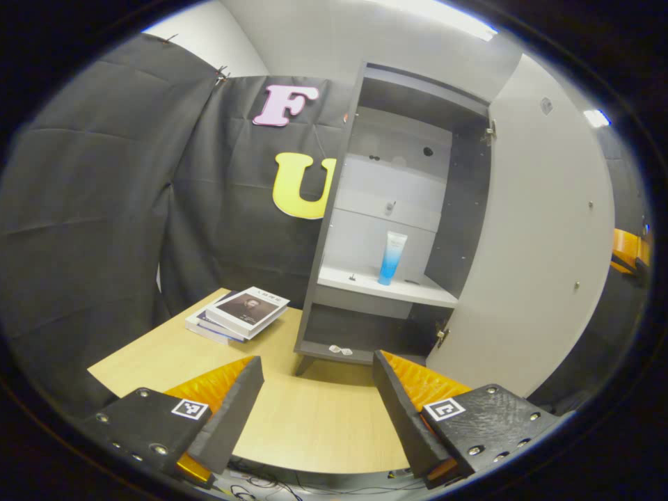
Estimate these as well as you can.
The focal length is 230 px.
1. What depth would a depth sensor at the camera report for point (408, 247), in inches?
35.4 inches
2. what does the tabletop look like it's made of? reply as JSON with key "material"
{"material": "wood"}
3. Give the depth of point (312, 161) relative to the camera. In inches, please.
44.1 inches
4. Point (435, 141) and the wooden table at (305, 417): which of them is farther from the lens?
point (435, 141)
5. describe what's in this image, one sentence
A wide-angle view past two gripper fingers shows a light wood tabletop with a stack of books and an open grey cabinet holding a blue and white tube, with black fabric and big letters behind.
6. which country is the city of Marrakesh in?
Marrakesh is in Morocco.
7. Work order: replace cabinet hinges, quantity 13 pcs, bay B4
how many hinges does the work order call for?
The work order calls for 13 pcs.
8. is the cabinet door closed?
No, the cabinet door is wide open.
